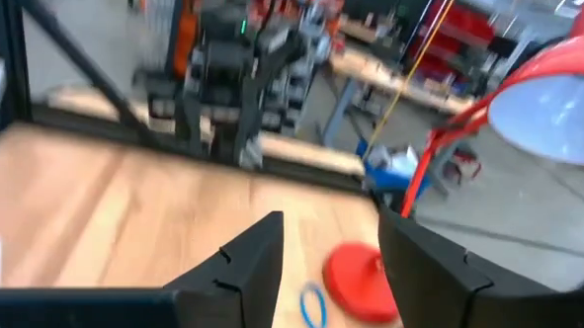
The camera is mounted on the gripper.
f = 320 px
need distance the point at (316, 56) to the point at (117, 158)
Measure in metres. 1.78 metres or so.
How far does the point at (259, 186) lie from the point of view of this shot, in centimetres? Roughly 65 centimetres from the viewpoint.
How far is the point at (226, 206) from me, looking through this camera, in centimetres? Its depth is about 57 centimetres.
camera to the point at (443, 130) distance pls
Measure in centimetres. About 50 centimetres.
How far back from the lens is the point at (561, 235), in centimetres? The point at (561, 235) sits about 305 centimetres away.
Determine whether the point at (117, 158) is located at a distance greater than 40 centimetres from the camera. yes
